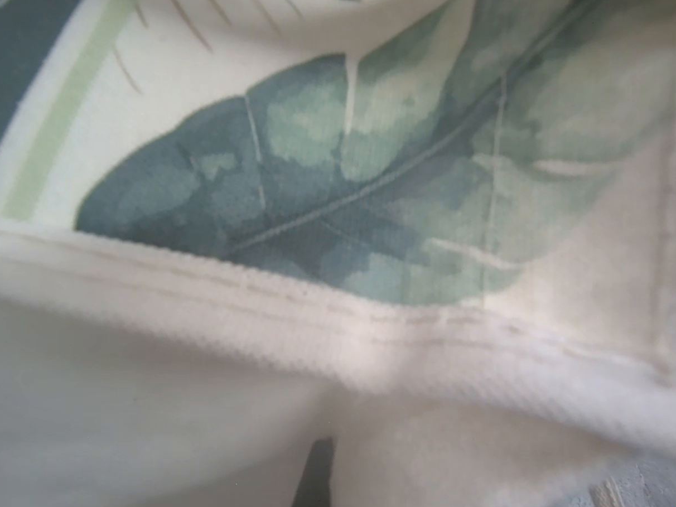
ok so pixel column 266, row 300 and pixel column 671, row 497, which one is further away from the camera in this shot pixel column 671, row 497
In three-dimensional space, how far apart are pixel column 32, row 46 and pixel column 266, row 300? 59 millimeters
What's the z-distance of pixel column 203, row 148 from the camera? 60 millimeters
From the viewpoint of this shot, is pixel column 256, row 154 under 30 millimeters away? no
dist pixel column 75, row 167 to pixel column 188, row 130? 19 millimeters
